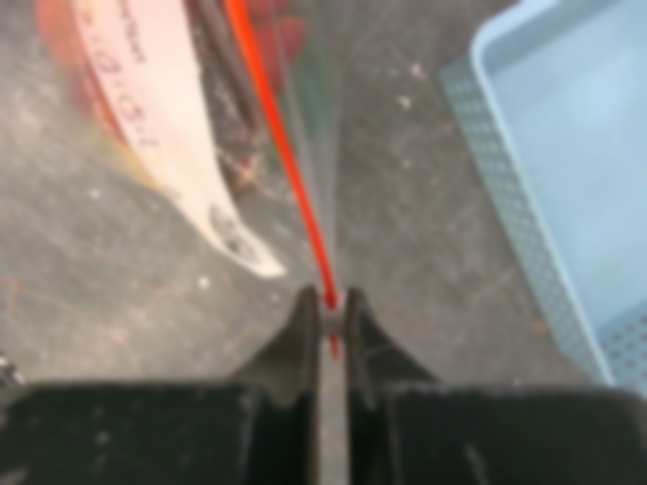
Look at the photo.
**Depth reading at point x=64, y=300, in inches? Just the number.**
13.2

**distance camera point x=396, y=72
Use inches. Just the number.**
13.1

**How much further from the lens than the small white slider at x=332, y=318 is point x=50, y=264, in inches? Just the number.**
8.3

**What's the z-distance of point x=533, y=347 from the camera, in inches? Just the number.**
15.7

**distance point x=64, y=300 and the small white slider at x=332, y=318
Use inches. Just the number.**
11.4

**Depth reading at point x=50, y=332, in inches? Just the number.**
13.4

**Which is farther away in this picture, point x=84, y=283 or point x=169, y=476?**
point x=84, y=283

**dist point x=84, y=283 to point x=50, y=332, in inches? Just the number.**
1.8

